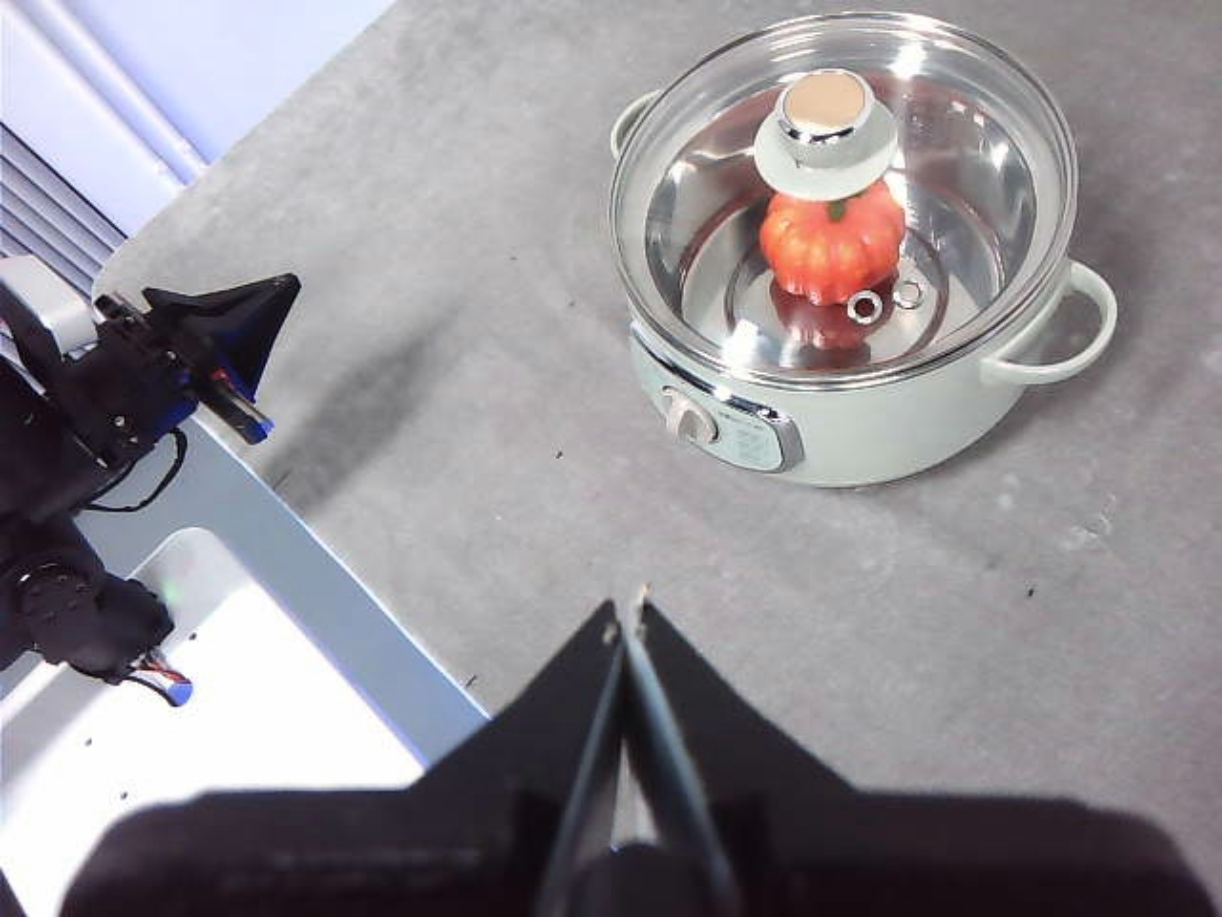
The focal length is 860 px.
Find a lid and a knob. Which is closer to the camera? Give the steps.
Lid: pixel (816, 109), depth: about 40.6 cm
Knob: pixel (690, 421), depth: about 47.5 cm
Comparison: 40.6 < 47.5
Answer: lid
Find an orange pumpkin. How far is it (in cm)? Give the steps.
Pixel: (829, 249)
Edge pixels: (765, 254), (901, 236)
Size in pixels = sqrt((901 - 765)^2 + (254 - 236)^2) = 137 px
Real size: about 7.6 cm
Distance = focal length * real size / size in pixels = 860 * 7.6 / 137 = 47.7 cm
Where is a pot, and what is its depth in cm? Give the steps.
Pixel: (863, 390)
Edge pixels: (630, 306), (1076, 186)
Size in pixels = sqrt((1076 - 630)^2 + (306 - 186)^2) = 462 px
Real size: about 22.7 cm
Distance = focal length * real size / size in pixels = 860 * 22.7 / 462 = 42.3 cm
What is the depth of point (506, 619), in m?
0.543
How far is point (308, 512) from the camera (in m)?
0.611
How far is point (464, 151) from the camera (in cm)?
73.4
